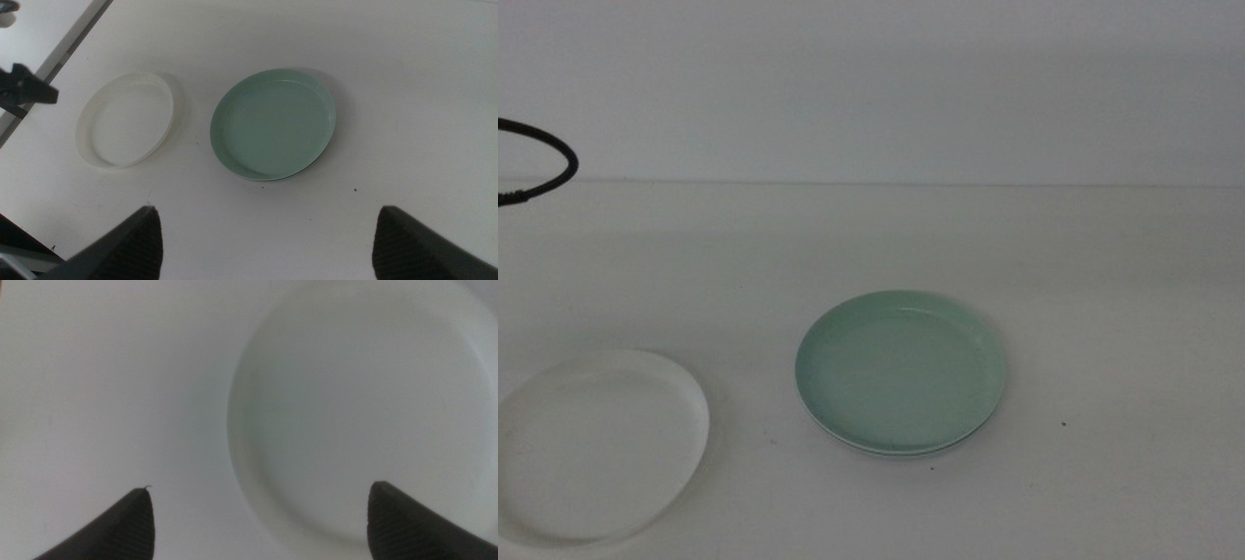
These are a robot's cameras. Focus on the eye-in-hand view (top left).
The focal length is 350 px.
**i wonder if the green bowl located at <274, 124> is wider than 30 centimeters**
No

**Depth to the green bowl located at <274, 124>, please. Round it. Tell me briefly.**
53 centimeters, roughly.

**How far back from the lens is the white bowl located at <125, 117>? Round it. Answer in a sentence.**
It's roughly 62 centimeters from the lens.

